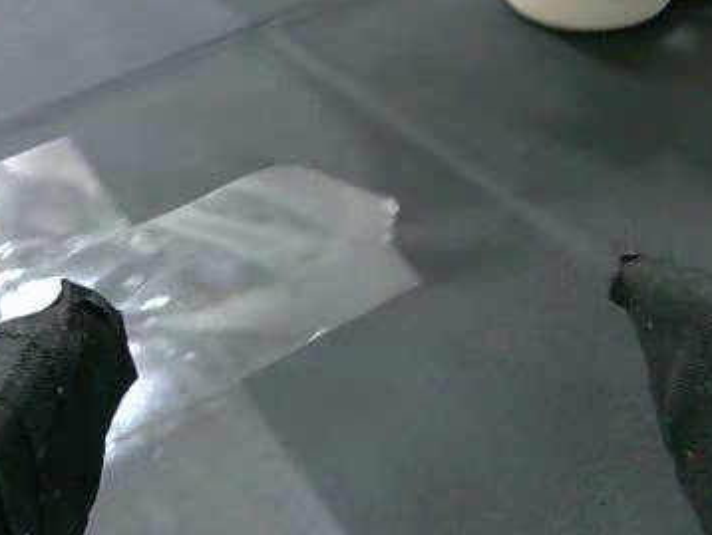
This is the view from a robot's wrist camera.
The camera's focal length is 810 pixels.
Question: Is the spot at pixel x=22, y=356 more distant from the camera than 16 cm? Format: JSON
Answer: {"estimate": false}

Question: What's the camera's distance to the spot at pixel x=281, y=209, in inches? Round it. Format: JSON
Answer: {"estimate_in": 8}

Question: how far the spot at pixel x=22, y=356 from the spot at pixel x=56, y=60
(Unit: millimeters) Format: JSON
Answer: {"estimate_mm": 218}

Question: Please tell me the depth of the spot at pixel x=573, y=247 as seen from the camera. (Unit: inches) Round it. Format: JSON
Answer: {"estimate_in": 8}

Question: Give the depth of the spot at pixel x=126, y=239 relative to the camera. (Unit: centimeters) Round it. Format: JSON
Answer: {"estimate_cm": 21}

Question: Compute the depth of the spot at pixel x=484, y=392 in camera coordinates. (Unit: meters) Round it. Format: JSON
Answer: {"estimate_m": 0.17}

